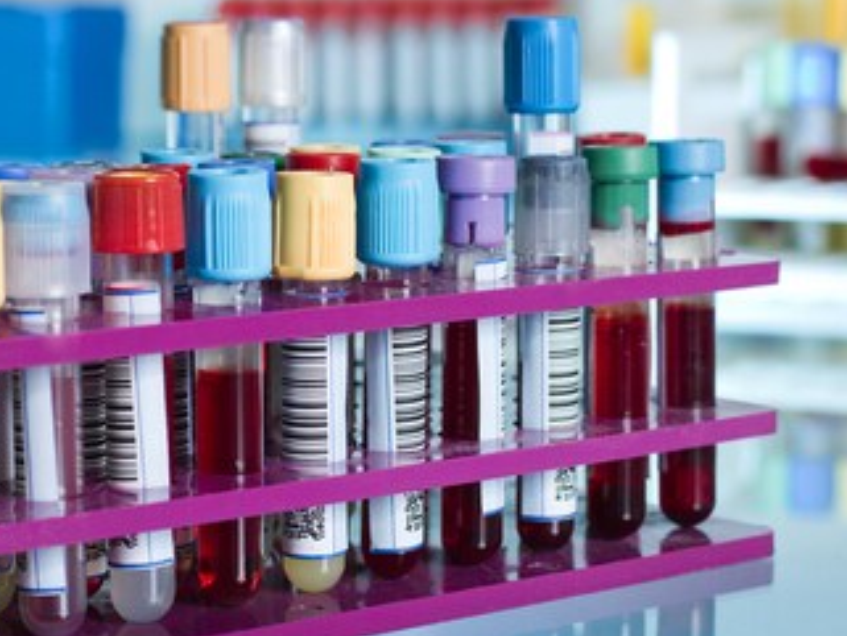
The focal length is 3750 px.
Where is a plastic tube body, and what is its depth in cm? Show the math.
Pixel: (138, 436)
Opposite edges: (135, 257), (143, 621)
Size in pixels = sqrt((143 - 135)**2 + (621 - 257)**2) = 364 px
True size ~ 6.8 cm
Depth = focal length * true size / size in pixels = 3750 * 6.8 / 364 = 70.1 cm
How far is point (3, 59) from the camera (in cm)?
150.4
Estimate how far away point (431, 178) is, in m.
0.731
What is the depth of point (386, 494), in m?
0.721
